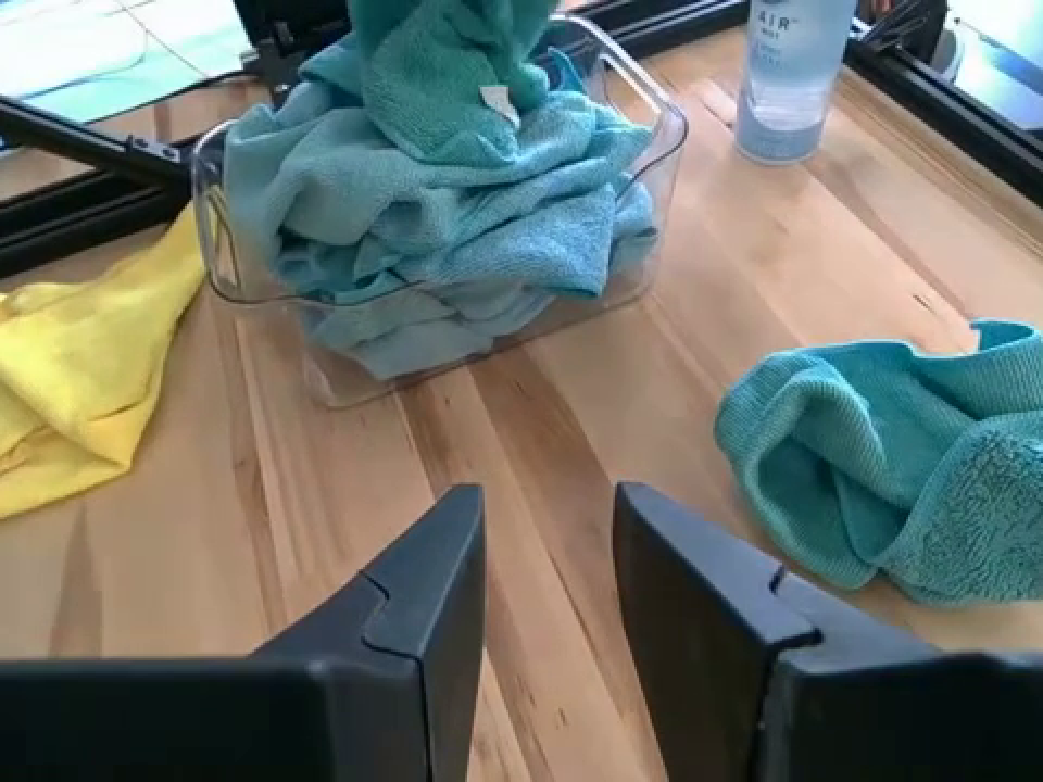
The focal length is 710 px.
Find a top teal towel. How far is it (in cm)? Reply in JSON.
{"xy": [437, 51], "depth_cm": 33.2}
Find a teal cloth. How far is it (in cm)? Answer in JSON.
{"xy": [920, 474], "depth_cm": 28.8}
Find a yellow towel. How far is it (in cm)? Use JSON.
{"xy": [27, 372], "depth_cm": 42.9}
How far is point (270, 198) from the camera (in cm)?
34.9
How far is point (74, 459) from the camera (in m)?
0.416
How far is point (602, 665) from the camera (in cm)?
31.5
